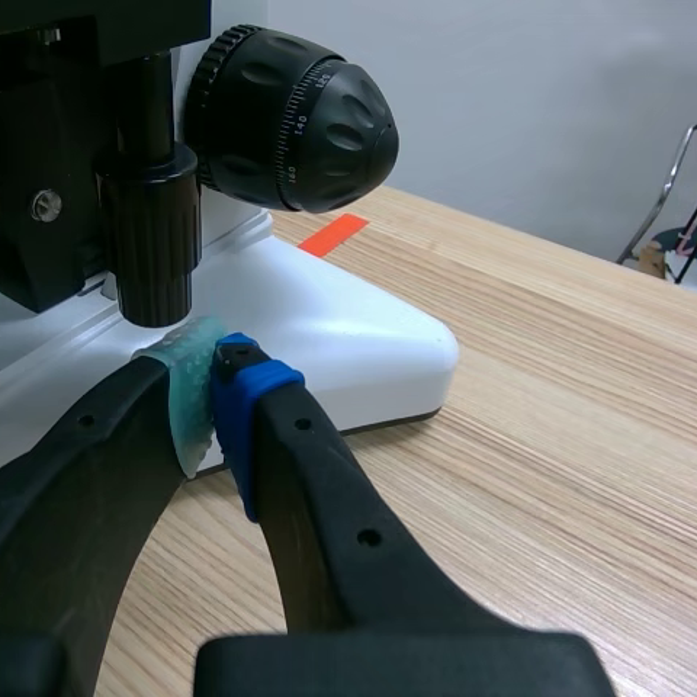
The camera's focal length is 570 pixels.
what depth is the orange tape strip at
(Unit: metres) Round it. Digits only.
0.39
